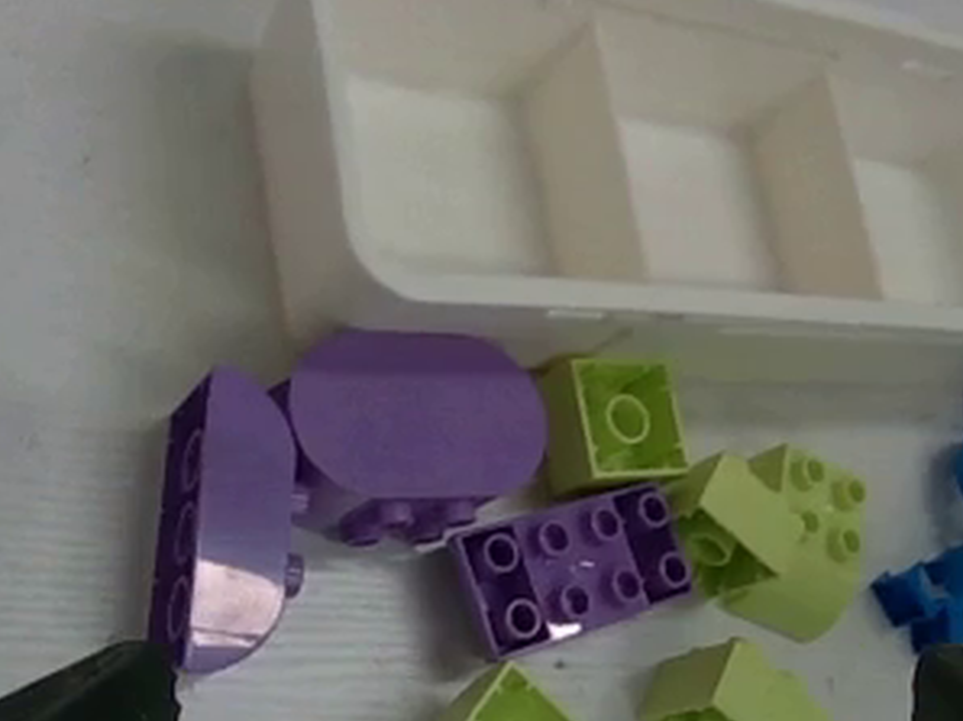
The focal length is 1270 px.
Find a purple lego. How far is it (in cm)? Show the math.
Position in the image: (560, 570)
Endpoints: (553, 507), (593, 630)
Size in pixels = sqrt((593 - 553)^2 + (630 - 507)^2) = 129 px
Real size: about 3.2 cm
Depth = focal length * real size / size in pixels = 1270 * 3.2 / 129 = 31.5 cm
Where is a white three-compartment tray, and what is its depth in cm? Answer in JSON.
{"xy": [547, 140], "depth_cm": 34.8}
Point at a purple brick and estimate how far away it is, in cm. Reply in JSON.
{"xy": [418, 425], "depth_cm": 28.3}
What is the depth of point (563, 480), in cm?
32.5
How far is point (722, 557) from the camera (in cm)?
34.1
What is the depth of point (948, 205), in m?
0.463
